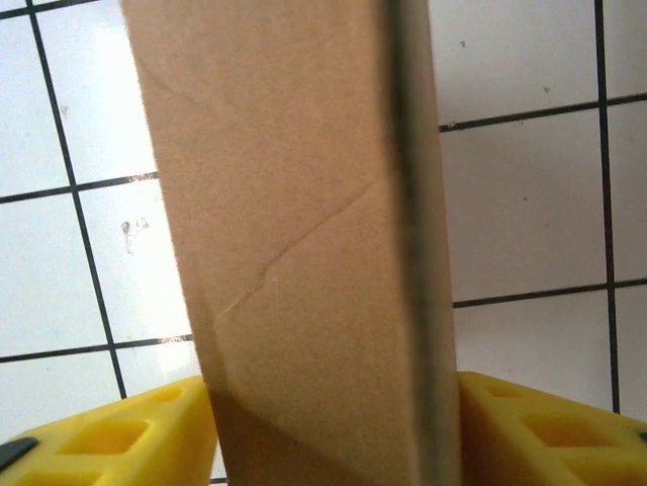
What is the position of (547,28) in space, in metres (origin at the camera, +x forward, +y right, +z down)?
(0.206, 0.117, -0.113)

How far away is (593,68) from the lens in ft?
0.679

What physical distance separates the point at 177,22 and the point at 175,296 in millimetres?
201

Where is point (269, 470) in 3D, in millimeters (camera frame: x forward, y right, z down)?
(81, -11, 46)

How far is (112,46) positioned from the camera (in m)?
0.221

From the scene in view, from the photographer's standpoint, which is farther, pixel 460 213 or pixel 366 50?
pixel 460 213

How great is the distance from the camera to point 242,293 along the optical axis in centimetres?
7.3

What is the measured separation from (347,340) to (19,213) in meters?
0.255

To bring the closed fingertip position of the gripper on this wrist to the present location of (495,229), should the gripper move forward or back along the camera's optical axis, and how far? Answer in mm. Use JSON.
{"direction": "forward", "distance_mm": 130}

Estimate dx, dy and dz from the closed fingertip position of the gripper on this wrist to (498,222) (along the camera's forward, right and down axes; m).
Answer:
(0.130, 0.096, -0.048)

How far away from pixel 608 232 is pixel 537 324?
0.209ft

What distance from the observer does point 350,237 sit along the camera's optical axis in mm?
69

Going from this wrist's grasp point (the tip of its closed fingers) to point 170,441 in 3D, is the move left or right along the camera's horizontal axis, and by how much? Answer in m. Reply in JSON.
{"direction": "left", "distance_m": 0.028}

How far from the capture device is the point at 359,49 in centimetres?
6.2

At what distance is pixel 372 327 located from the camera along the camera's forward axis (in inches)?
2.85

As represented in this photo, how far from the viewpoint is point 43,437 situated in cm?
6.4

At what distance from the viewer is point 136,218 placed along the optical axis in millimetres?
236

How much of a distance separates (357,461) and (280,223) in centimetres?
5.0

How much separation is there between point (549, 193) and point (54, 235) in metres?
0.290

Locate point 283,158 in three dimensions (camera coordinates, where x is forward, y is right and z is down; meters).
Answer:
(0.067, -0.007, -0.015)

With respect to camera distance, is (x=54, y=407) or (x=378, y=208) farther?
(x=54, y=407)

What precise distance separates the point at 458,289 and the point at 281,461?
17.4 centimetres

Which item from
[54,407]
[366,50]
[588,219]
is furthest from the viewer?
[54,407]

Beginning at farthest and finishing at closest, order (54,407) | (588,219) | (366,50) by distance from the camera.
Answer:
1. (54,407)
2. (588,219)
3. (366,50)

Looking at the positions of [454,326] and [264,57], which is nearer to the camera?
[264,57]

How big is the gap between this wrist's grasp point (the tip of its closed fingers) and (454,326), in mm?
157

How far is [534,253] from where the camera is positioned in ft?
0.735
